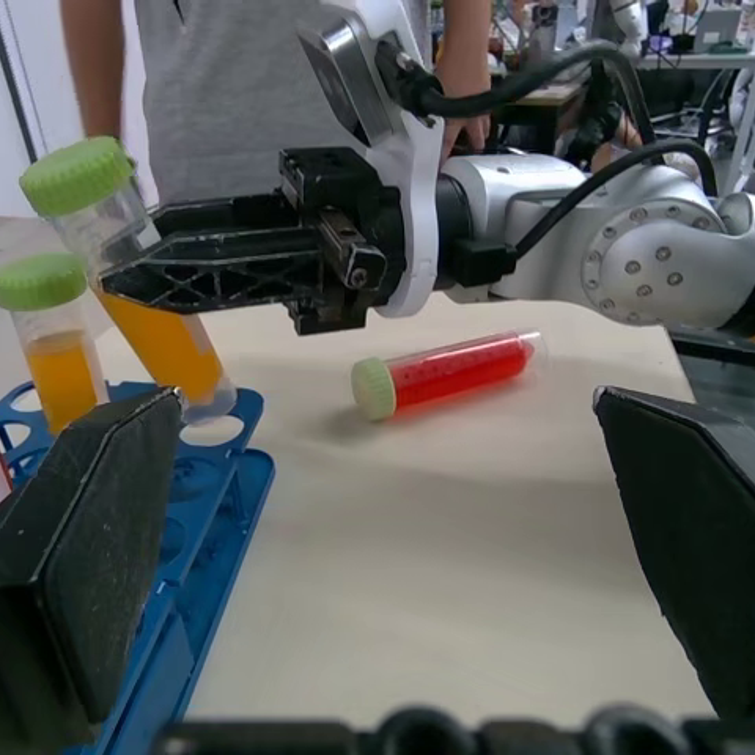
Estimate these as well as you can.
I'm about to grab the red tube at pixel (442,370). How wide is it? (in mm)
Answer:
Around 29 millimeters across.
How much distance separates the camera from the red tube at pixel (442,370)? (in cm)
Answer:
Its depth is about 35.6 centimeters.
